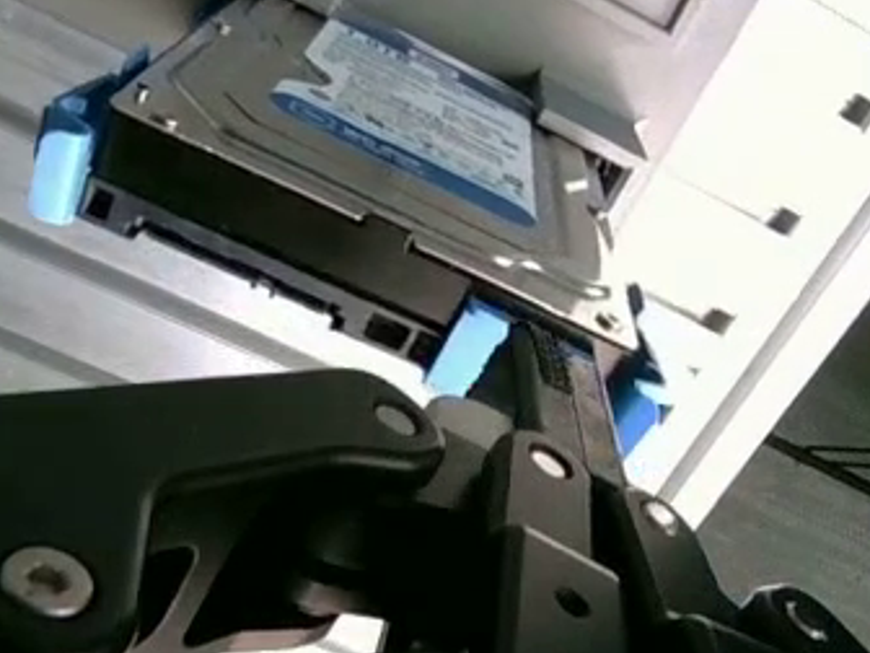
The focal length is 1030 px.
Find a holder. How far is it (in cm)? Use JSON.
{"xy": [728, 234], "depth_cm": 33.6}
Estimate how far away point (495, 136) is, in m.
0.248
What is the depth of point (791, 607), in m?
0.115
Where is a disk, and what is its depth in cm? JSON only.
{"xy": [405, 117], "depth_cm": 22.7}
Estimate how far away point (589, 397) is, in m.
0.156
